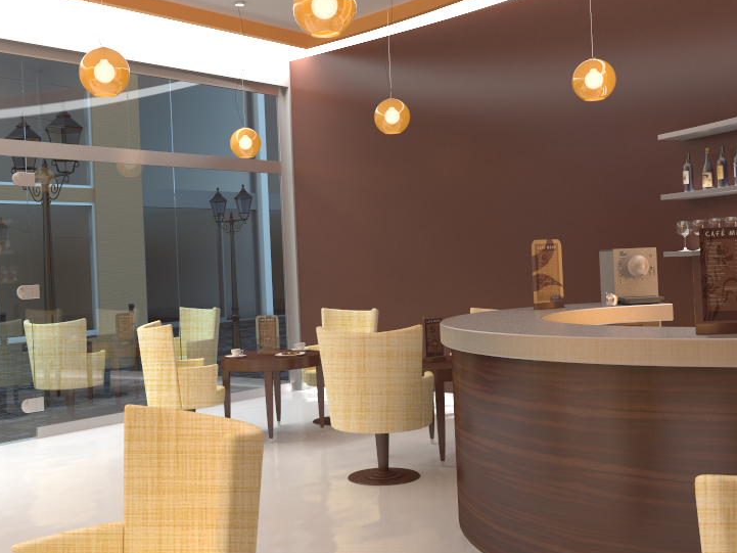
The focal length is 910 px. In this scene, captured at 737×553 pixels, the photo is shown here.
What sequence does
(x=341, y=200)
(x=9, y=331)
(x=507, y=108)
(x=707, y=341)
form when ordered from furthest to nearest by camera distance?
(x=341, y=200) → (x=507, y=108) → (x=9, y=331) → (x=707, y=341)

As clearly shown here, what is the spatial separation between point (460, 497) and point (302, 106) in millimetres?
6663

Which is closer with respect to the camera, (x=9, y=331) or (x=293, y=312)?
(x=9, y=331)

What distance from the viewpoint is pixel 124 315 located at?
869cm

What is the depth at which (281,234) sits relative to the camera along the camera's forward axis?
10355 millimetres

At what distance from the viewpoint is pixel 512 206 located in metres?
8.43

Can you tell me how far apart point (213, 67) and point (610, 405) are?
7.09 meters

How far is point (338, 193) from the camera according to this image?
32.8 ft

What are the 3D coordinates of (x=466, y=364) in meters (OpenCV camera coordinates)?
(0.45, 0.41, 4.22)

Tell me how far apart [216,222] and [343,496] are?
4.70m

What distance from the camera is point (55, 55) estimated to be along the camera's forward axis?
8.16 m

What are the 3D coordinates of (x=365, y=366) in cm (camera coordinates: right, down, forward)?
(-2, 56, 568)

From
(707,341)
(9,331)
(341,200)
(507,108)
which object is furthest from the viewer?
(341,200)

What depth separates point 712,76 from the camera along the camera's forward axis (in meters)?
6.59

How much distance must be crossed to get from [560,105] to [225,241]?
3.83 meters

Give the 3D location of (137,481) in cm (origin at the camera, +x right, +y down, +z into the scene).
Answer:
(-69, 61, 268)

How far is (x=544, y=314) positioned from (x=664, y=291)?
2.56m

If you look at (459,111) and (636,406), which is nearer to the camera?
(636,406)

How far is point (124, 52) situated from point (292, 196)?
2.62 m

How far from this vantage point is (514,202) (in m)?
8.41

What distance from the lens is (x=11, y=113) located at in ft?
25.7

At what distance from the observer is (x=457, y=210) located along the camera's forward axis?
8918 mm

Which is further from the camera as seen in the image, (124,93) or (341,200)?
(341,200)
